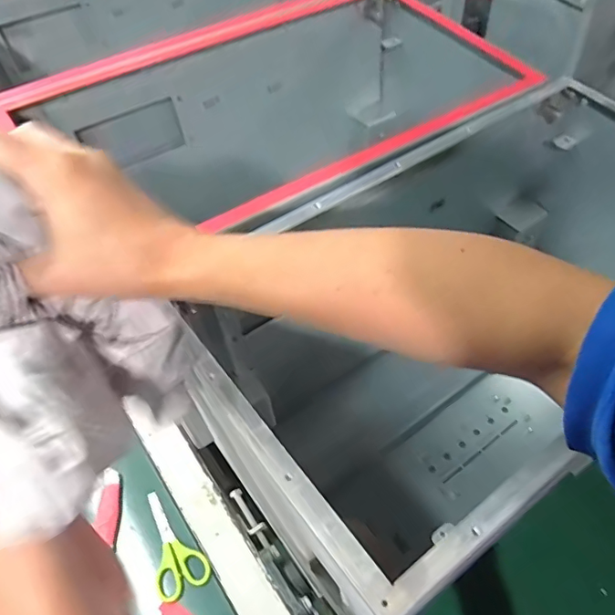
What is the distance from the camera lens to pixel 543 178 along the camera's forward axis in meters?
0.678

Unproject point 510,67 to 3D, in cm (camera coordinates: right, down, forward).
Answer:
(24.3, -27.9, 61.7)

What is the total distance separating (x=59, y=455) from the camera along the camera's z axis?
0.727ft

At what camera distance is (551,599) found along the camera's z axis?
95.6cm

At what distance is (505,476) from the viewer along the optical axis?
598 millimetres

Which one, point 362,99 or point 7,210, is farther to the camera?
point 362,99

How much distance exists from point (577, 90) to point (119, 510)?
72.9 centimetres

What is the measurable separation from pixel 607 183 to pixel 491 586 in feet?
2.937

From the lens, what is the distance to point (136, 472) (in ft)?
2.110

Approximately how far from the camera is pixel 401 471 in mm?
619

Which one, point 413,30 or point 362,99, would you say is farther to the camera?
point 362,99

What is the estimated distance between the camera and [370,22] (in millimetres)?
782

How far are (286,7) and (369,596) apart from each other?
2.475 feet

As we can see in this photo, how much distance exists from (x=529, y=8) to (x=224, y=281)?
2.983 feet

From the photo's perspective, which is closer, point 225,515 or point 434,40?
point 225,515

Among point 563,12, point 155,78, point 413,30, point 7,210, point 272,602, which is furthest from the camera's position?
point 563,12

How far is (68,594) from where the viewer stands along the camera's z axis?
0.713 ft

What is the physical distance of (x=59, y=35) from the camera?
2.900 ft

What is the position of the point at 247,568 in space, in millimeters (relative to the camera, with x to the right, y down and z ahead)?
(-67, 297, 556)

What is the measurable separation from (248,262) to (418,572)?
196mm

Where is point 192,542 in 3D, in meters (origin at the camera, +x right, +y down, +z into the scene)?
(-0.132, 0.275, 0.581)

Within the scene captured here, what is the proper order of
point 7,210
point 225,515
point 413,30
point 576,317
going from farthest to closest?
point 413,30 > point 225,515 > point 7,210 > point 576,317

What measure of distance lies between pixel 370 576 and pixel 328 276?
0.170 m
